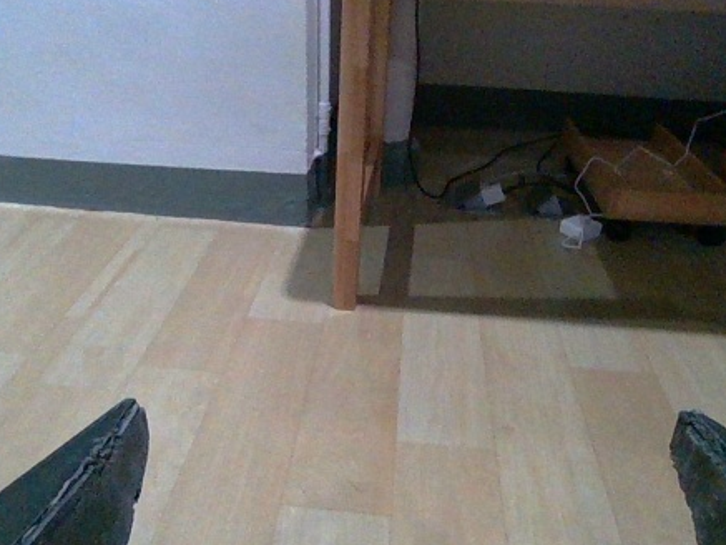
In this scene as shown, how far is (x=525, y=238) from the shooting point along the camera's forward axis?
1349mm

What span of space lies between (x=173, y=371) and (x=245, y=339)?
12.2 centimetres

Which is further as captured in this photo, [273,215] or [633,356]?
[273,215]

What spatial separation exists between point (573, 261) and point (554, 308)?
18.7 cm

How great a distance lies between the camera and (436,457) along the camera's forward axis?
80.8 cm

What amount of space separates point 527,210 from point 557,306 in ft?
1.295

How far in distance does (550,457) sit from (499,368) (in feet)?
0.599

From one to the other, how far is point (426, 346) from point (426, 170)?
701 mm

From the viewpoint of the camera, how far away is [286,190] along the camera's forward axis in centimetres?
126.1

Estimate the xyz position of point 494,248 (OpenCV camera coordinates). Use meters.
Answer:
(0.256, -0.046, 1.305)

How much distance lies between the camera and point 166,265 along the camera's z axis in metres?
1.172

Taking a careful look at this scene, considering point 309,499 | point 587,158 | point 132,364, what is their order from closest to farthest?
point 309,499
point 132,364
point 587,158

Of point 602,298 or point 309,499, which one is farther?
point 602,298

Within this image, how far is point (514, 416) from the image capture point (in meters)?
0.883

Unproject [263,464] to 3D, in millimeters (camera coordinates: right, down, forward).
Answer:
(-120, 230, 787)

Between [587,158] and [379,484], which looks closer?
[379,484]

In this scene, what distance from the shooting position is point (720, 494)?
89mm

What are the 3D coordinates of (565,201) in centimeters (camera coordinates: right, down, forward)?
(45.0, -15.6, 148.7)

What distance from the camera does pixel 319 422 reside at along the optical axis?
85.2cm

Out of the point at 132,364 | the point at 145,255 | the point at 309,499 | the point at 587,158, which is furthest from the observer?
the point at 587,158

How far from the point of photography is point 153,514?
2.335 ft

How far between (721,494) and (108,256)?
120.6 centimetres

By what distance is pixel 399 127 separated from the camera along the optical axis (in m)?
1.405
